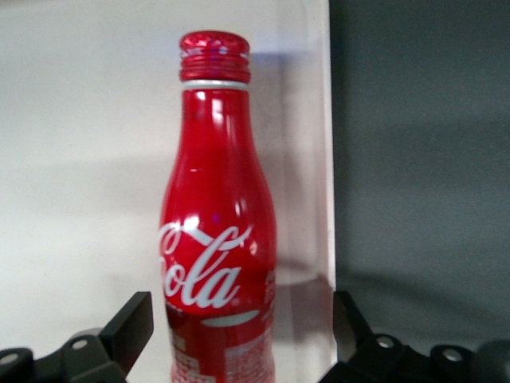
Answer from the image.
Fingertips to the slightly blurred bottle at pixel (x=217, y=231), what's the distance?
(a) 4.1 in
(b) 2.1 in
b

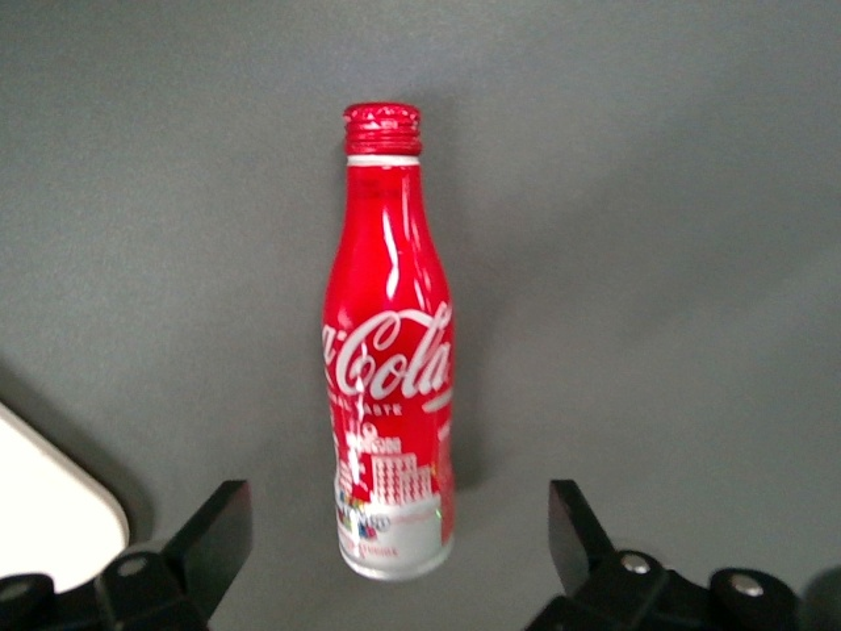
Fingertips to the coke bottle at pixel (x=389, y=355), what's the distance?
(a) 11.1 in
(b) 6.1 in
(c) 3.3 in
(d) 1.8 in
d

